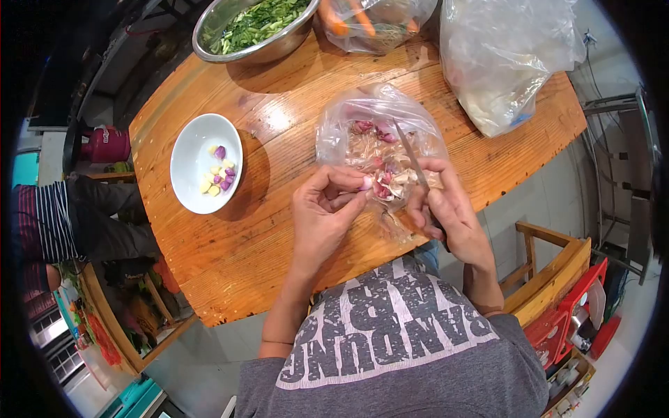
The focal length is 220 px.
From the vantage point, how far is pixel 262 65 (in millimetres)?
291

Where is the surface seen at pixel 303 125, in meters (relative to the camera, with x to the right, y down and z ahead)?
(-0.056, -0.131, 0.312)

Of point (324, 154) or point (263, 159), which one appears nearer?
point (324, 154)

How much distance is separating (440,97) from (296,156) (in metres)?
0.26

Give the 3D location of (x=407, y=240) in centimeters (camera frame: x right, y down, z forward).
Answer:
(10.8, 4.7, 32.3)

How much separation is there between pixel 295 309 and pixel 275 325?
0.189 ft

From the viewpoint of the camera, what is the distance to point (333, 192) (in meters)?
0.26

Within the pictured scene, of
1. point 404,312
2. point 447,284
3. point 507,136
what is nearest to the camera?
point 404,312

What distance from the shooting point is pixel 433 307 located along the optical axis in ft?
0.68

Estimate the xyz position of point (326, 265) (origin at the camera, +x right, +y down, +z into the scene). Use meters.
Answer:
(-0.020, 0.089, 0.339)

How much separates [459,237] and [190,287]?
501 mm

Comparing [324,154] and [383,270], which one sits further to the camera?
[383,270]

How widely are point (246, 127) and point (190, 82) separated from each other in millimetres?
216

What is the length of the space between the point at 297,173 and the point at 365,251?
0.16 m

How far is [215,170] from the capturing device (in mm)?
308

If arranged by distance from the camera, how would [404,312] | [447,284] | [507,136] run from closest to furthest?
[404,312] < [447,284] < [507,136]

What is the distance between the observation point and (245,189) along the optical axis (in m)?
0.33

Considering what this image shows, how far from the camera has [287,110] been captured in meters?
0.31

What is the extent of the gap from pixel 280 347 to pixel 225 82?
46.3 cm

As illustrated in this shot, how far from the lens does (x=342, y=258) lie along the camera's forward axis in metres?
0.34

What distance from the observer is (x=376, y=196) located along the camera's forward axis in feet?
0.95

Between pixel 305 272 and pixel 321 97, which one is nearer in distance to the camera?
pixel 305 272

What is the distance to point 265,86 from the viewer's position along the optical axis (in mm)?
304
